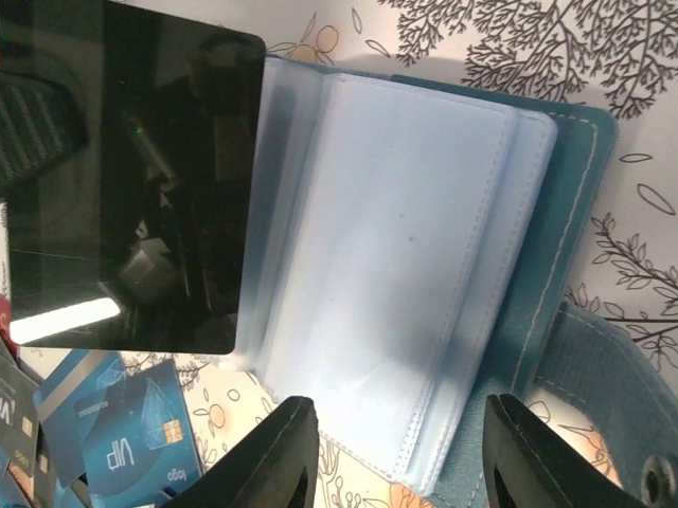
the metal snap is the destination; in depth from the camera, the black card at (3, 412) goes closer
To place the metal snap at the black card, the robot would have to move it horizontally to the left in the image.
